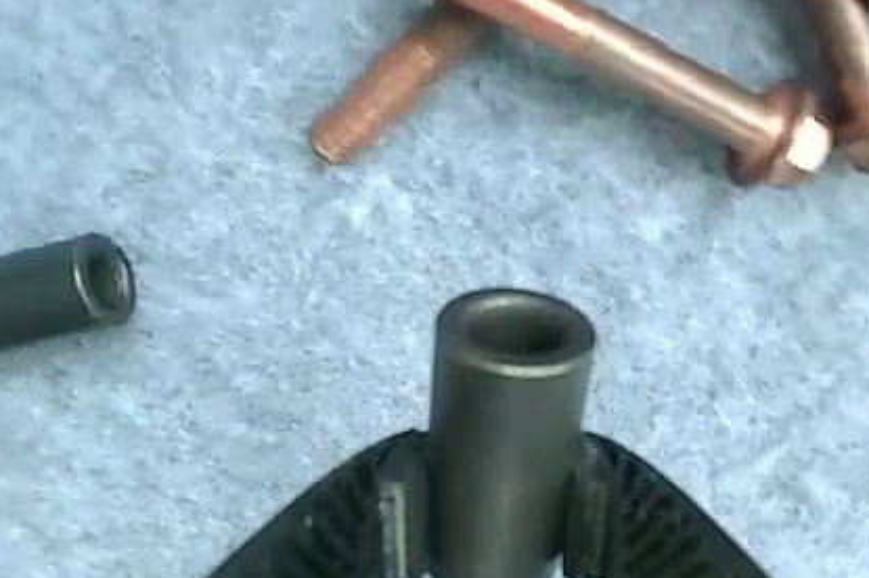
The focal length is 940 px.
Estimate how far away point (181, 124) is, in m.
0.17
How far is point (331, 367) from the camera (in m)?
0.19
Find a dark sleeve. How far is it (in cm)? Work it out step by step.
Position in the image: (511, 430)
Opposite edges: (430, 436), (578, 455)
Size in pixels = √((578 − 430)² + (455 − 436)²) = 149 px
Actual size ≈ 1.8 cm
Depth = focal length × actual size / size in pixels = 940 × 1.8 / 149 = 11.4 cm
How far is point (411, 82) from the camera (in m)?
0.16
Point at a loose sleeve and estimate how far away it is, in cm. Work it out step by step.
Position in the image: (26, 296)
Opposite edges: (10, 253), (31, 343)
Size in pixels = √((31 − 10)² + (343 − 253)²) = 92 px
Actual size ≈ 1.6 cm
Depth = focal length × actual size / size in pixels = 940 × 1.6 / 92 = 16.3 cm
